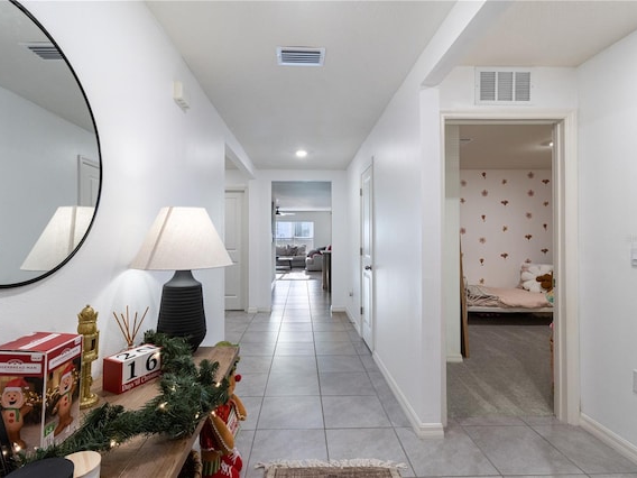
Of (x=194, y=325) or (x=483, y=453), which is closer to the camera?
(x=194, y=325)

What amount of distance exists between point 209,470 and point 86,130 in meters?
1.42

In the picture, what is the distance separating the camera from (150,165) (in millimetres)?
1536

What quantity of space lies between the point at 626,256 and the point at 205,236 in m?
2.26

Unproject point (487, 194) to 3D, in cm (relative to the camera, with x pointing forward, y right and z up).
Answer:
(549, 279, 74)

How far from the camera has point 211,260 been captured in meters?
1.31

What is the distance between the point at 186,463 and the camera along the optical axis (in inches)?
49.0

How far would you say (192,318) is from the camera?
136 cm

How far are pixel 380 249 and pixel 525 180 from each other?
12.7 ft

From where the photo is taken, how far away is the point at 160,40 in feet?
5.43

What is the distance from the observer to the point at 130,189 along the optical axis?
1.36m

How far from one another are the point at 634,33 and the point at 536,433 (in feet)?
7.84

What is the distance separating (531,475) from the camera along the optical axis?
1.72 meters

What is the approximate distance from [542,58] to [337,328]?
3.55 meters

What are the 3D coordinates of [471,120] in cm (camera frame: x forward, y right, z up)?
(222, 102, 80)

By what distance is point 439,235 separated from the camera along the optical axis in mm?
2052

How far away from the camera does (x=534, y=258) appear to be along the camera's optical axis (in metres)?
5.54

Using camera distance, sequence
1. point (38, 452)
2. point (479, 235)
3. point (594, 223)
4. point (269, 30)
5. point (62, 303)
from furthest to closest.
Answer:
point (479, 235) > point (594, 223) > point (269, 30) > point (62, 303) > point (38, 452)

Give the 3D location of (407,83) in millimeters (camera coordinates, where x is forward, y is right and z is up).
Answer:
(2278, 615, 1080)

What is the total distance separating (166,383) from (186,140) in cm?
154

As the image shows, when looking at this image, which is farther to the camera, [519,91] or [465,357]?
[465,357]

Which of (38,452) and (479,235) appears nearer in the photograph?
(38,452)

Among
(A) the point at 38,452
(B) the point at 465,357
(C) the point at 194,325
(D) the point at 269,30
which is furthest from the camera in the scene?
(B) the point at 465,357
